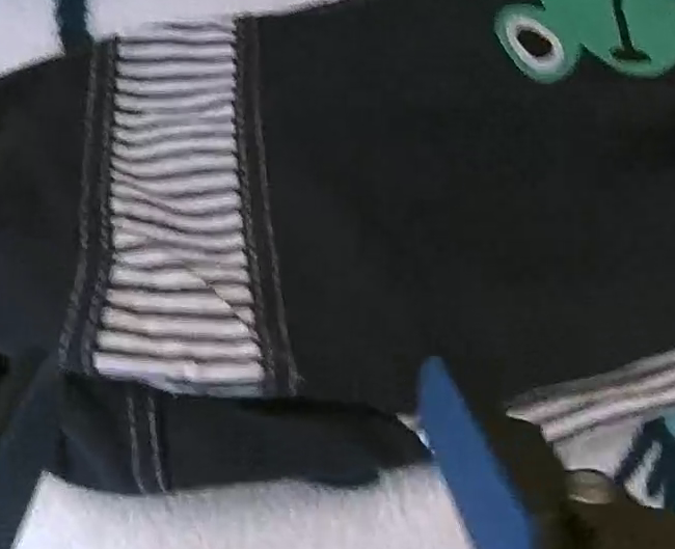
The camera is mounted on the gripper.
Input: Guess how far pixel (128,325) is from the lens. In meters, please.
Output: About 0.150m
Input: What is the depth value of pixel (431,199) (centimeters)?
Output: About 18.6cm
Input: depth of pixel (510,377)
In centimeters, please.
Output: About 17.2cm
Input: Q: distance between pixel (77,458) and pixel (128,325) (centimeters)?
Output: About 4.1cm
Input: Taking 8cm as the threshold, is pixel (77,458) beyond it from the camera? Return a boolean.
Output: True
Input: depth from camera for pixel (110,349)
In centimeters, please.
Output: About 14.7cm
